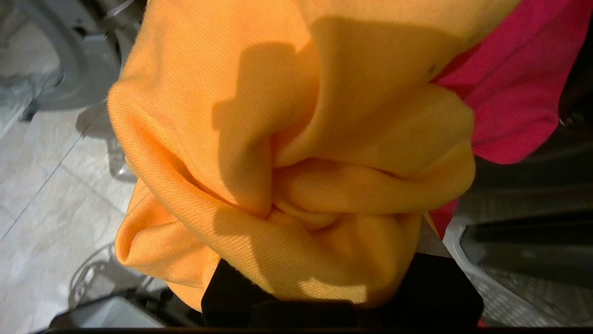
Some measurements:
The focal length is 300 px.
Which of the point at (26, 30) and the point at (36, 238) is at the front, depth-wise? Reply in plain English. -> The nearer to the camera, of the point at (26, 30) and the point at (36, 238), is the point at (26, 30).
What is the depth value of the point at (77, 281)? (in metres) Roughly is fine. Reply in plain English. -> The distance from the camera to the point at (77, 281) is 0.84 m.
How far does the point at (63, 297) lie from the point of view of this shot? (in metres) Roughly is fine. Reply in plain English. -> Measured from the camera, the point at (63, 297) is 0.83 m away.
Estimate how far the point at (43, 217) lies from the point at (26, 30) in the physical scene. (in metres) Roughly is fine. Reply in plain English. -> The point at (43, 217) lies at a distance from the point at (26, 30) of about 0.77 m.
